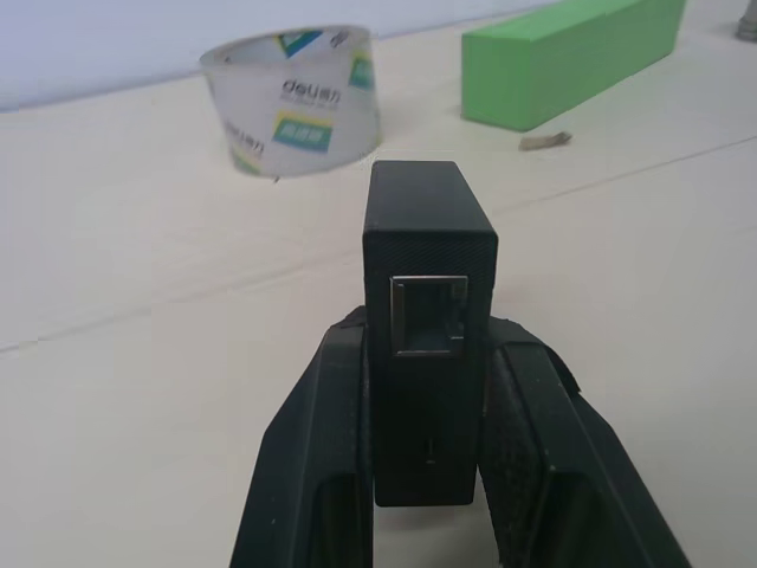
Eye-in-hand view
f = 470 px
How wide does the box at pixel (x=429, y=272) measure in cm? Answer in JSON.
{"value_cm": 1.9}
Need depth of the box at pixel (x=429, y=272) from the camera. Answer in cm. Answer in JSON.
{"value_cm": 7.2}
real length of the box at pixel (x=429, y=272) in cm? Answer in JSON.
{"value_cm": 7.0}
